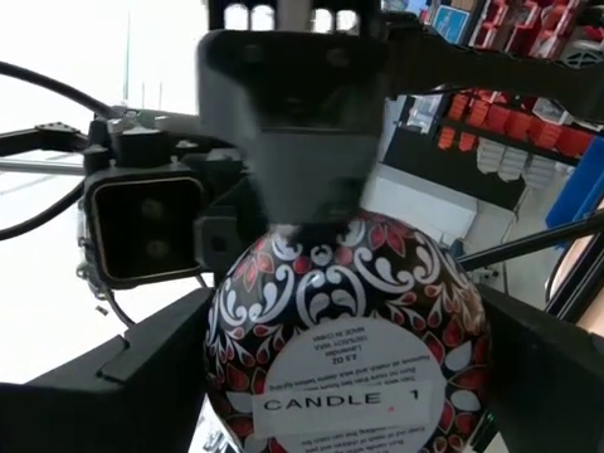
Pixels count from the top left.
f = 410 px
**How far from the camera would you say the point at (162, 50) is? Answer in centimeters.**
276.3 cm

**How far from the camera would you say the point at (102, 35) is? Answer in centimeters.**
239.9 cm

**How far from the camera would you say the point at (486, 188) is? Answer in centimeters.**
448.5 cm

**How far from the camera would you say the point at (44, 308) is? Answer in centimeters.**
248.9 cm

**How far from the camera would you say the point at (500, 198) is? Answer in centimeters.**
453.2 cm

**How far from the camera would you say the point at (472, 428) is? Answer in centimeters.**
8.2 cm

